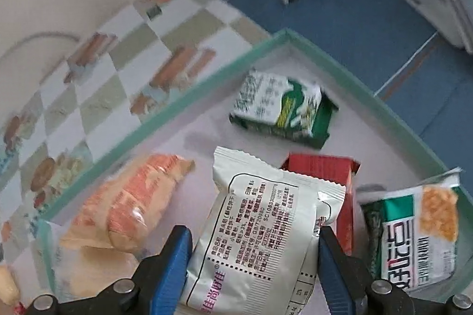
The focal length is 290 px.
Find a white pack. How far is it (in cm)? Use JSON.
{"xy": [252, 266], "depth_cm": 10.5}
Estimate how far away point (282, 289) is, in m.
0.102
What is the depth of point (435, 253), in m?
0.126
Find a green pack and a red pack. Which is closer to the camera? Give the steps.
Green pack: at (276, 104), depth ~ 19.8 cm
Red pack: at (337, 169), depth ~ 16.6 cm
Comparison: 16.6 < 19.8
Closer to the camera: red pack
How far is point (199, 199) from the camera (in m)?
0.212
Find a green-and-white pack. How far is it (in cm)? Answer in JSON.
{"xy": [410, 255], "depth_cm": 13.0}
